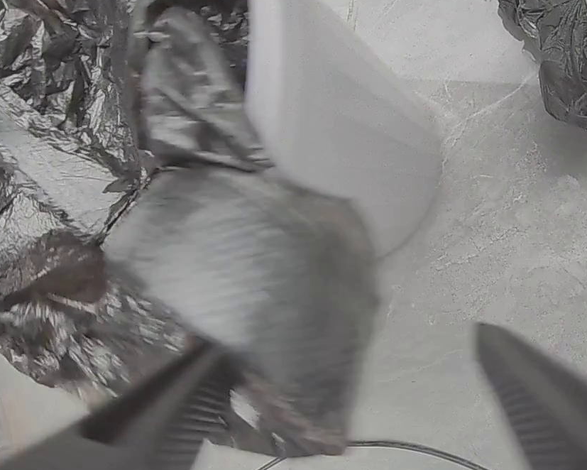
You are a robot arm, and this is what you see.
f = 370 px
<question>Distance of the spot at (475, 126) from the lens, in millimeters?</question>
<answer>Approximately 254 millimeters.</answer>
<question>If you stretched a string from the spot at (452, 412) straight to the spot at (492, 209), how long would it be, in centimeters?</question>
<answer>Approximately 17.6 centimeters.</answer>
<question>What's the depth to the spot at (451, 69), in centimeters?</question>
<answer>Approximately 25.9 centimeters.</answer>
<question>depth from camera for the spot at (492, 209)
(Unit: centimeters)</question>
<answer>Approximately 25.2 centimeters.</answer>
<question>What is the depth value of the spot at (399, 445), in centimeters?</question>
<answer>Approximately 32.6 centimeters.</answer>
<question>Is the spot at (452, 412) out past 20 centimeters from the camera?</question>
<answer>Yep.</answer>
